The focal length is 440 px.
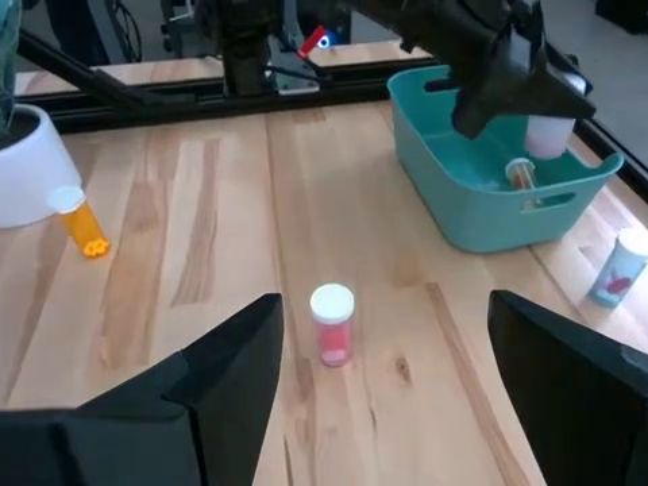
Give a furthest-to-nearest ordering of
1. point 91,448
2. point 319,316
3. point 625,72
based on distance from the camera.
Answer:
1. point 625,72
2. point 319,316
3. point 91,448

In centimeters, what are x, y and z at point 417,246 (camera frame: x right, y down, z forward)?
(8.0, 0.3, 36.8)

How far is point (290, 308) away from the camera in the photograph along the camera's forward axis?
0.33 metres

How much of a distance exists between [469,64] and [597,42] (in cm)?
307.3

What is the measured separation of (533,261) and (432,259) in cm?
8.3

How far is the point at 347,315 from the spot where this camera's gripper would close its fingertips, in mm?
151

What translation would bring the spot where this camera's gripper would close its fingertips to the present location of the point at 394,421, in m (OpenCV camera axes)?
(0.026, 0.093, 0.159)

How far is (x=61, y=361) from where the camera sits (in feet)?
1.03

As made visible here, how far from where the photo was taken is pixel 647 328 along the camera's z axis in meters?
0.30

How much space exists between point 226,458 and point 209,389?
0.052 feet

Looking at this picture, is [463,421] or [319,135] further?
[319,135]

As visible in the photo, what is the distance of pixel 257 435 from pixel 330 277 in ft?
0.86

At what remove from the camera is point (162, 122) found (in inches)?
20.89

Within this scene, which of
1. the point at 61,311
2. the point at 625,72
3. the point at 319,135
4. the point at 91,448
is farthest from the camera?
the point at 625,72

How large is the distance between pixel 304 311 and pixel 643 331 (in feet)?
0.80

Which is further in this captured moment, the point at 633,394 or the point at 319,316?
the point at 319,316

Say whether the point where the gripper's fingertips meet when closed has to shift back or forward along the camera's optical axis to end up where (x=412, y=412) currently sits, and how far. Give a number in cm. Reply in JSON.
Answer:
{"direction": "forward", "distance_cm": 16.2}

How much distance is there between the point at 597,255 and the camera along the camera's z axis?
0.35m

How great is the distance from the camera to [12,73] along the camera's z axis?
1.245 ft

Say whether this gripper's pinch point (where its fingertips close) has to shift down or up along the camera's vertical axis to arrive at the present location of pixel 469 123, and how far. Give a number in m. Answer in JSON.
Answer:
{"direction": "up", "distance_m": 0.096}

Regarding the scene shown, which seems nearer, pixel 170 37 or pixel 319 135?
pixel 319 135

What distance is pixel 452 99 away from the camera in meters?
0.45

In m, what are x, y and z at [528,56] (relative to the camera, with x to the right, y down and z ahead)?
(0.124, -0.113, 0.254)

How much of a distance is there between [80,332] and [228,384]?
30.6cm

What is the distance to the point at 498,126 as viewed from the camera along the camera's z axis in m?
0.45

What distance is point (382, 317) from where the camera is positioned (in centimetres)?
32.1

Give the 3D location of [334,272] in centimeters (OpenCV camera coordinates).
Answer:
(0.9, 2.3, 35.4)
